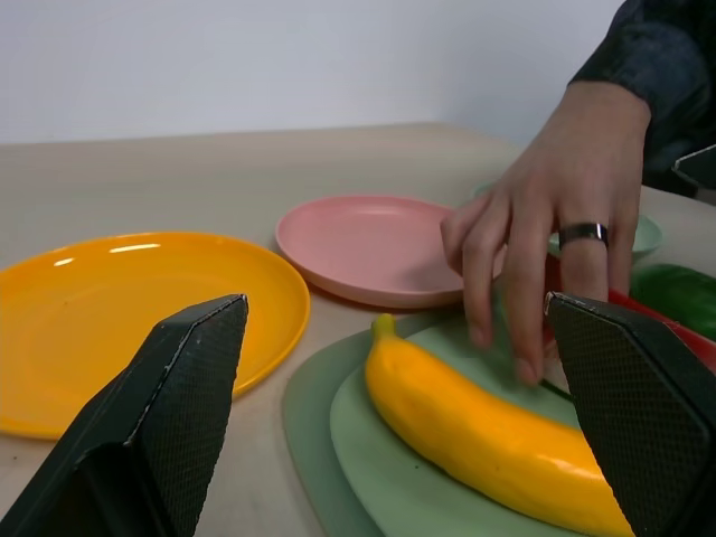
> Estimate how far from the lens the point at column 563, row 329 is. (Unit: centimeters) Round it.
10
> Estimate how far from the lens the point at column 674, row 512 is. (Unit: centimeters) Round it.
6
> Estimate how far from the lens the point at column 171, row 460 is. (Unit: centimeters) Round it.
6
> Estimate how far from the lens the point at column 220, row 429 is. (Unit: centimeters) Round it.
8
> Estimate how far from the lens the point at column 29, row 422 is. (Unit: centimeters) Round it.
19
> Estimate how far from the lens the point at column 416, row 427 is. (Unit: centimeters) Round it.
18
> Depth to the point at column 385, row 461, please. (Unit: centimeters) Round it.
19
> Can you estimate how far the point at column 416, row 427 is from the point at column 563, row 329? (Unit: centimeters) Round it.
10
